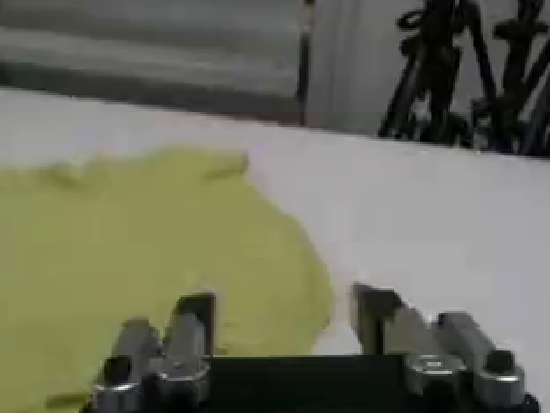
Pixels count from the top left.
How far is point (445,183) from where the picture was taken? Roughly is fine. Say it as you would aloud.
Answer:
Five hundred fifty millimetres
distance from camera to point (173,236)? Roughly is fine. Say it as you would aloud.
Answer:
Four hundred thirty-six millimetres
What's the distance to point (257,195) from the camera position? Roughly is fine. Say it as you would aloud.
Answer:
Four hundred ninety-two millimetres
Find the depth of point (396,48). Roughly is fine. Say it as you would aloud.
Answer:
One thousand five hundred twelve millimetres
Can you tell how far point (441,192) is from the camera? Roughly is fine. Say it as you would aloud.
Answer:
Five hundred thirty-four millimetres
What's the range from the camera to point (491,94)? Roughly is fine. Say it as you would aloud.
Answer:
One thousand one hundred sixty-one millimetres
